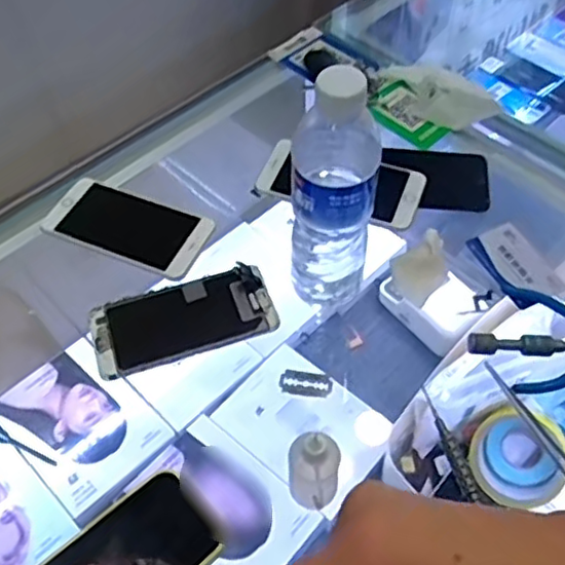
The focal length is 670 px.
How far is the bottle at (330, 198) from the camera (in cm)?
49.6
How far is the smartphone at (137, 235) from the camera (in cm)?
64.0
